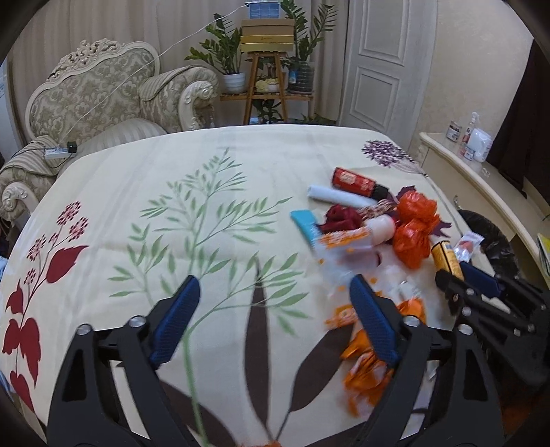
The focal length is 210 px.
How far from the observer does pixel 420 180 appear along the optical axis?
0.896ft

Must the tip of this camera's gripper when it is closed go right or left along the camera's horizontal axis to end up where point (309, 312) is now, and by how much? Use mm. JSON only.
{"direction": "right", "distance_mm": 25}

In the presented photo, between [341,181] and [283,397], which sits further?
[341,181]

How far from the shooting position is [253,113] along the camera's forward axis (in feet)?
4.428

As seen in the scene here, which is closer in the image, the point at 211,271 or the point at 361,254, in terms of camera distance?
the point at 361,254

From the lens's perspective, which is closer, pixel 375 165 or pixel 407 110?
pixel 375 165

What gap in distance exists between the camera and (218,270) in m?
0.172

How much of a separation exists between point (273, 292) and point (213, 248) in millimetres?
68

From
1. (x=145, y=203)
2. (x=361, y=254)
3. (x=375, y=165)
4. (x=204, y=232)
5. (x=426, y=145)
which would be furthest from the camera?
(x=426, y=145)

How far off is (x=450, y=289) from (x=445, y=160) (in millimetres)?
939

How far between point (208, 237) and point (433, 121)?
5.462 ft

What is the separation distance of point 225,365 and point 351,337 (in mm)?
92

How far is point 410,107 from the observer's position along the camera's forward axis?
3.967 ft

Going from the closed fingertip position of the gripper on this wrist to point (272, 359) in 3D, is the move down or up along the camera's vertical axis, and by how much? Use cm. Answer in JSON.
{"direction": "down", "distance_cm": 5.9}

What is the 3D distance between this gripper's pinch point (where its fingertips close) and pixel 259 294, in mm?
38

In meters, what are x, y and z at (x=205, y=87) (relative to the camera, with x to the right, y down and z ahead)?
(-0.346, -0.661, 0.848)

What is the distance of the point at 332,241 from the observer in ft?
0.533

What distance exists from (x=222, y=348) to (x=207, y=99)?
1.116m

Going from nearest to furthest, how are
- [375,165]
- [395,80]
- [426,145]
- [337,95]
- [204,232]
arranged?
[204,232], [375,165], [426,145], [395,80], [337,95]

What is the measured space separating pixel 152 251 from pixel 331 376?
0.613 feet

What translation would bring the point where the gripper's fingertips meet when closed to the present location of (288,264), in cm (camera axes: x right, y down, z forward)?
(1.1, 0.1, 4.8)

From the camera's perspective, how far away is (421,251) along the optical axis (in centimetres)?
16.4

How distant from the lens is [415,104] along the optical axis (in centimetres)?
115.0

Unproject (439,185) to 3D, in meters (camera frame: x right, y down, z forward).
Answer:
(0.795, -0.178, 0.793)

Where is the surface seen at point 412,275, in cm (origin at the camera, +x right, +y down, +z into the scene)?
(13.0, 5.1, 16.8)

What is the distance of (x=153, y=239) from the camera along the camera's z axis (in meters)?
0.190

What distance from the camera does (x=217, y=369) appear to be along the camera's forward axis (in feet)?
0.378
